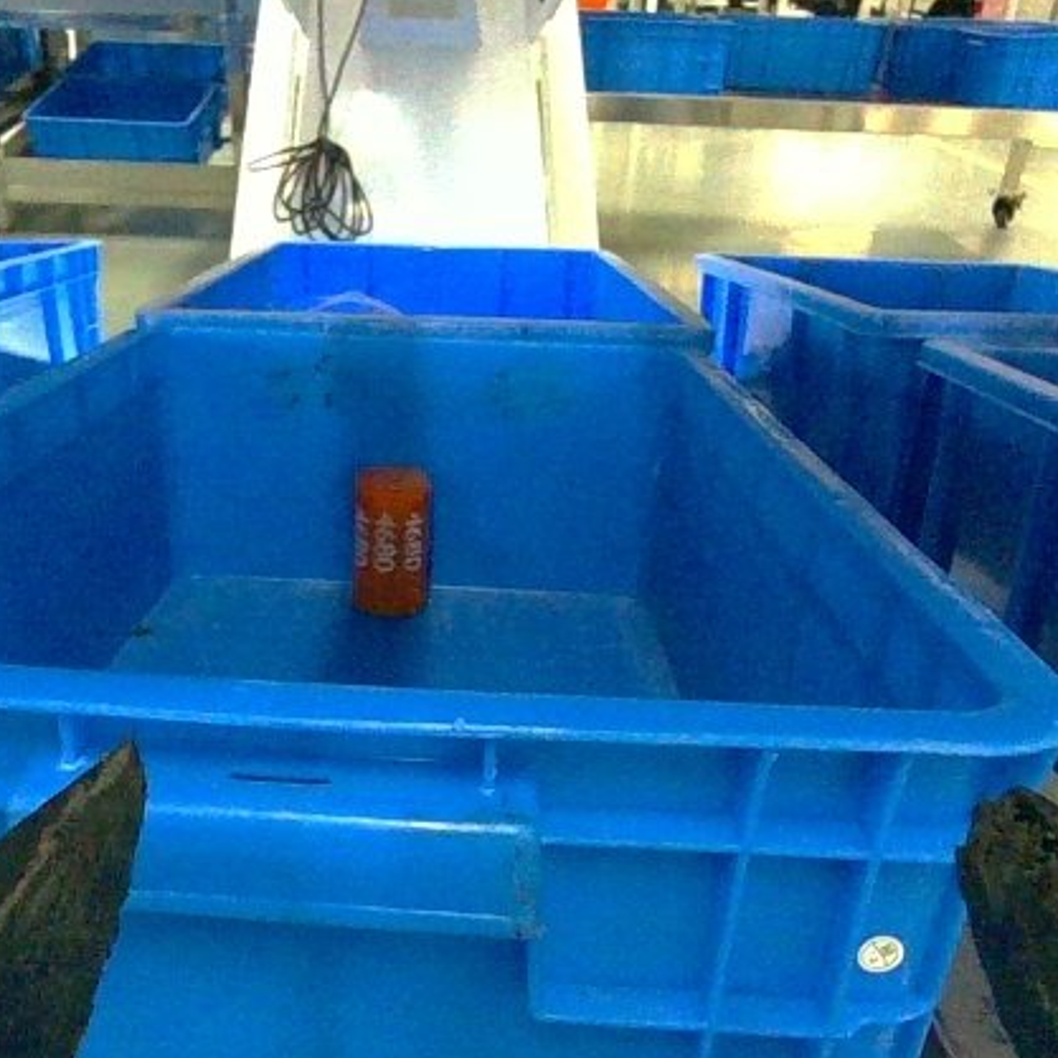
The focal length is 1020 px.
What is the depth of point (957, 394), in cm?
56.9
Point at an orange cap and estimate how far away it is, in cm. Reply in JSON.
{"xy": [391, 541], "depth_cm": 57.4}
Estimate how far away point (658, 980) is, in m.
0.23
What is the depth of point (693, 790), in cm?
21.1
